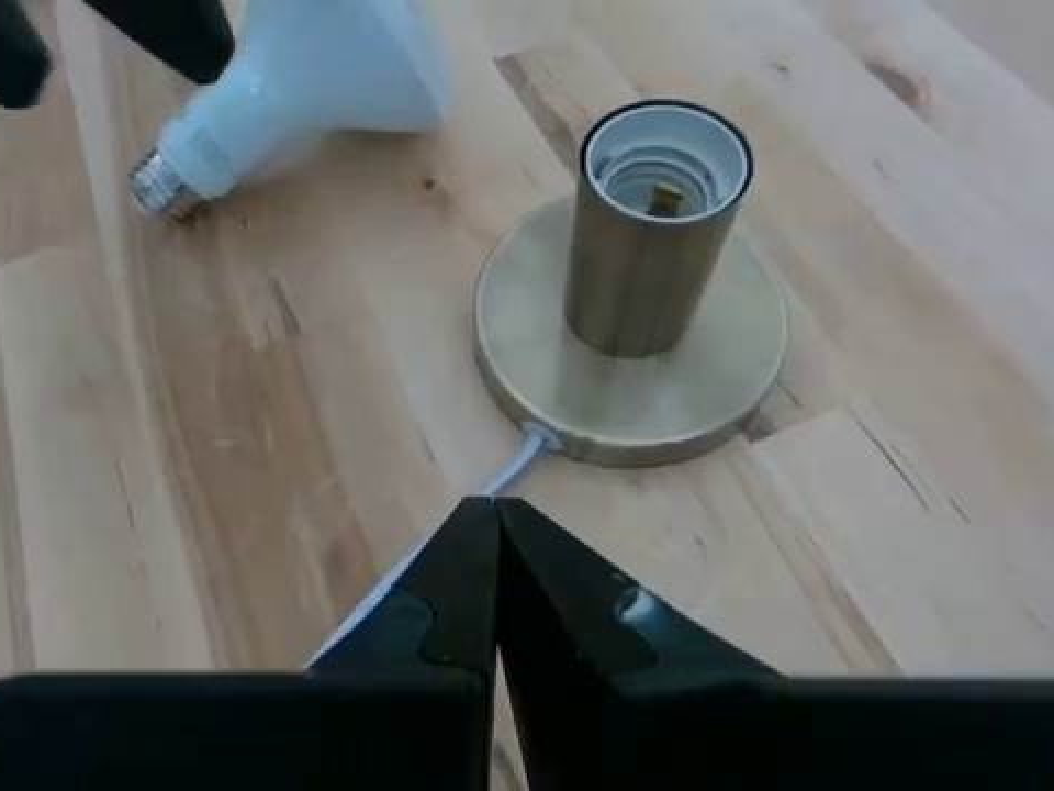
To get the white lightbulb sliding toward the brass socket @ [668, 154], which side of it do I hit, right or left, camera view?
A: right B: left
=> B
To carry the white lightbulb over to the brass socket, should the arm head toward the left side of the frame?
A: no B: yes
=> A
